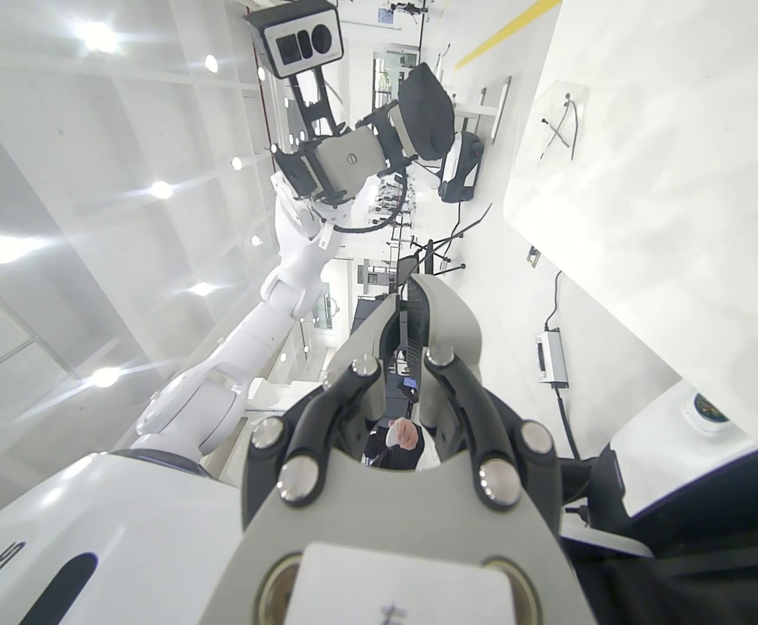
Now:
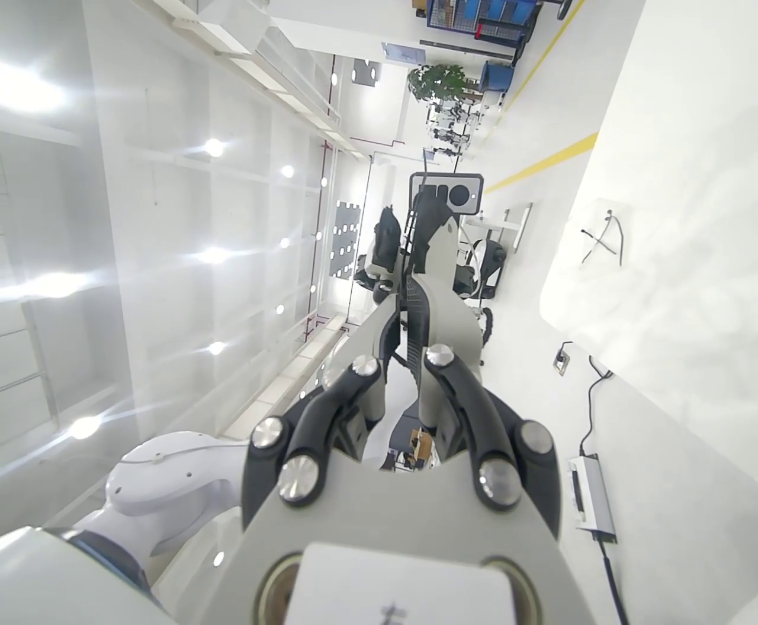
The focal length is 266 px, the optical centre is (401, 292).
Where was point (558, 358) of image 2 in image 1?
[531, 252]
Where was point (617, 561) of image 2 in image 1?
[568, 398]
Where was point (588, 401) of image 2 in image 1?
[555, 286]
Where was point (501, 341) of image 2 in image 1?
[481, 243]
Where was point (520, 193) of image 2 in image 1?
[497, 65]
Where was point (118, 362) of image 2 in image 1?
[108, 316]
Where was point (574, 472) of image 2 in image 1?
[539, 344]
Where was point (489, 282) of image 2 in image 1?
[467, 182]
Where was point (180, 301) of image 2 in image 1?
[144, 247]
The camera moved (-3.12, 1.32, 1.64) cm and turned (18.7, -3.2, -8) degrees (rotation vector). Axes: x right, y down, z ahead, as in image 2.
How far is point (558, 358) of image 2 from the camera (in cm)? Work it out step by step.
Match in image 1: (531, 252)
Lens distortion: small
Without the rotation = (531, 252) rotated by (-18.7, 3.2, 8) degrees = (551, 360)
Disparity in x = 551 - 558 = -7 px, too small to triangulate
Depth ≈ 155.8 cm
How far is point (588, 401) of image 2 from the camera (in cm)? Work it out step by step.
Match in image 1: (555, 286)
Lens distortion: small
Without the rotation = (555, 286) rotated by (-18.7, 3.2, 8) degrees = (579, 402)
Disparity in x = 579 - 588 = -9 px, too small to triangulate
Depth ≈ 124.3 cm
